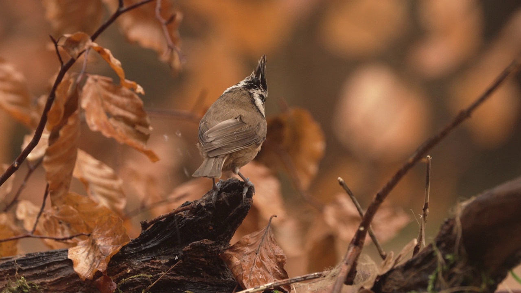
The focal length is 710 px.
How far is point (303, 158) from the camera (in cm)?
66.0
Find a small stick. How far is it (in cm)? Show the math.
Pixel: (425, 210)
Edges: (419, 252), (430, 157)
Span in the image = sqrt((430 - 419)**2 + (252 - 157)**2) = 96 px
Real span ~ 6.4 cm
Distance = focal length * real span / span in the image = 710 * 6.4 / 96 = 47.3 cm
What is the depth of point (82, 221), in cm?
53.5
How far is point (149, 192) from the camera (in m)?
0.66
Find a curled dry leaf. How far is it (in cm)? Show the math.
Pixel: (117, 113)
Edges: (86, 81), (158, 159)
Span in the image = sqrt((158 - 86)**2 + (159 - 81)**2) = 106 px
Real span ~ 7.8 cm
Distance = focal length * real span / span in the image = 710 * 7.8 / 106 = 52.2 cm
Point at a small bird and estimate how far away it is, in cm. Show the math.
Pixel: (234, 127)
Edges: (214, 195), (263, 55)
Span in the image = sqrt((263 - 214)**2 + (195 - 55)**2) = 148 px
Real span ~ 11.8 cm
Distance = focal length * real span / span in the image = 710 * 11.8 / 148 = 56.6 cm
